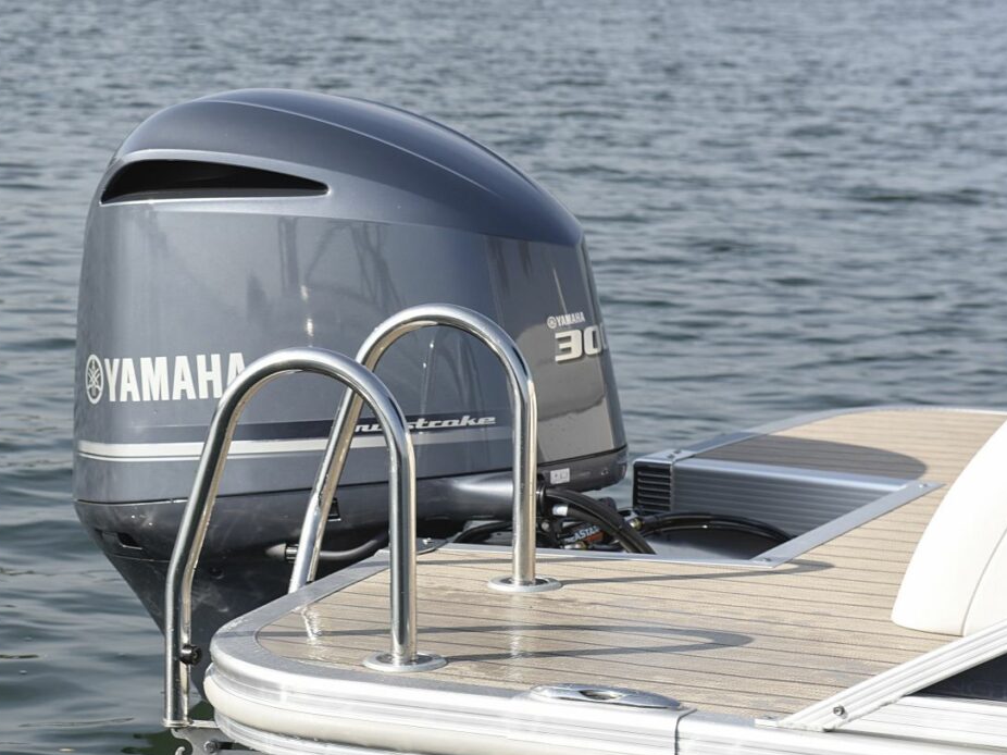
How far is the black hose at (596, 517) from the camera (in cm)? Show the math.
Edges: (541, 492), (654, 550)
Physical size ≈ 24.5 cm
Apparent size = √((654 - 541)² + (550 - 492)²) = 127 px
Focal length ≈ 2020 px
Distance = focal length × physical size / apparent size = 2020 × 24.5 / 127 = 389.7 cm
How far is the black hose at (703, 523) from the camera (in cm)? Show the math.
Edges: (633, 524), (787, 533)
Physical size ≈ 34.2 cm
Apparent size = √((787 - 633)² + (533 - 524)²) = 154 px
Distance = focal length × physical size / apparent size = 2020 × 34.2 / 154 = 448.6 cm
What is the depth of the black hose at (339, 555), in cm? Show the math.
Edges: (265, 555), (386, 544)
Physical size ≈ 24.7 cm
Apparent size = √((386 - 265)² + (555 - 544)²) = 121 px
Distance = focal length × physical size / apparent size = 2020 × 24.7 / 121 = 412.3 cm
